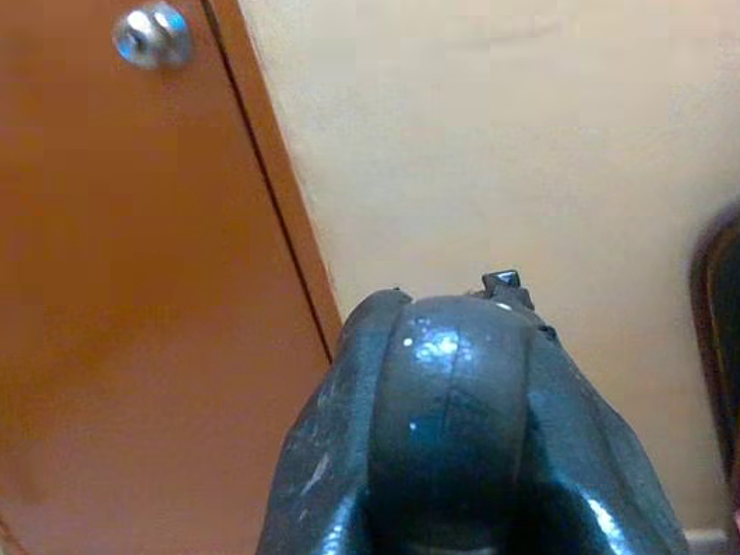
Of the two, pixel [402, 480] and the round silver knob at [152, 35], the one nearest the camera is pixel [402, 480].
The camera is separated from pixel [507, 145] by 57.5 cm.
The extra depth of pixel [282, 322] over pixel [95, 53] is 16.7 cm.
Pixel [282, 322] and the round silver knob at [152, 35] are 36.9 cm apart.
Measured from the camera, pixel [292, 465] is 6.6 cm away.
Pixel [670, 162] and pixel [402, 480] sit about 59.6 cm from each other.
Pixel [105, 78] sits 60.8 cm from the camera.
